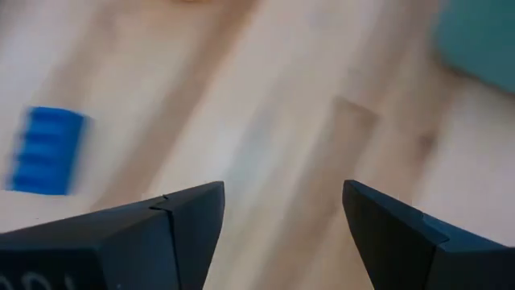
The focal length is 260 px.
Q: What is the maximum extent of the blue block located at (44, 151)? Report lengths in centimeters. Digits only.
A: 6.6
